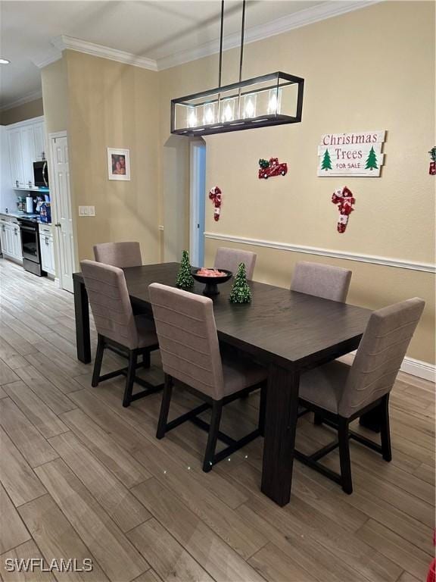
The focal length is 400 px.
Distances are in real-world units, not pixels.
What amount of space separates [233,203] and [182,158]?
145 centimetres

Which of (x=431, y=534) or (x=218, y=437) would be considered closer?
(x=431, y=534)

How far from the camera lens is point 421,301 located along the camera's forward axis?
1910mm

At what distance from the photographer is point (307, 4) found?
3334 millimetres

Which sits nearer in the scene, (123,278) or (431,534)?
(431,534)

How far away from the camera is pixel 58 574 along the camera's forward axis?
157 centimetres

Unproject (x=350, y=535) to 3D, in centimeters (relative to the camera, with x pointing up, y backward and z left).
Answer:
(-109, -178, -59)

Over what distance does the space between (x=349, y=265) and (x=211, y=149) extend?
7.24ft

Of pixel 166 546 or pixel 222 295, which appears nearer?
pixel 166 546

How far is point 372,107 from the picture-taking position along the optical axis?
321 cm

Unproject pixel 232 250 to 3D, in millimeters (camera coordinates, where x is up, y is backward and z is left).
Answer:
(354, -3486, -129)

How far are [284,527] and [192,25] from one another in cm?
428

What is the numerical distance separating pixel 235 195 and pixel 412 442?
9.96 ft

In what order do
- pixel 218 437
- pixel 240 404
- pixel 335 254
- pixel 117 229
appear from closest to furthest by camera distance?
pixel 218 437, pixel 240 404, pixel 335 254, pixel 117 229

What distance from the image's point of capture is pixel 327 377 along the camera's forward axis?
2.14m

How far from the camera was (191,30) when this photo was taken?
4047 millimetres

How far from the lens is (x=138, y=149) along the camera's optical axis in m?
5.24

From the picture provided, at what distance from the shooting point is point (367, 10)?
313 centimetres

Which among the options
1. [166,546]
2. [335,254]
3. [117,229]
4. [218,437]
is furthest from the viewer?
[117,229]

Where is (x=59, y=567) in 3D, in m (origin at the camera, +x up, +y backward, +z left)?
(-1.11, -1.59, 0.63)

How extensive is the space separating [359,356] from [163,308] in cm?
99

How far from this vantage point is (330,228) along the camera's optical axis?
3641 mm

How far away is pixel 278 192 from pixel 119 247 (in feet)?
5.46
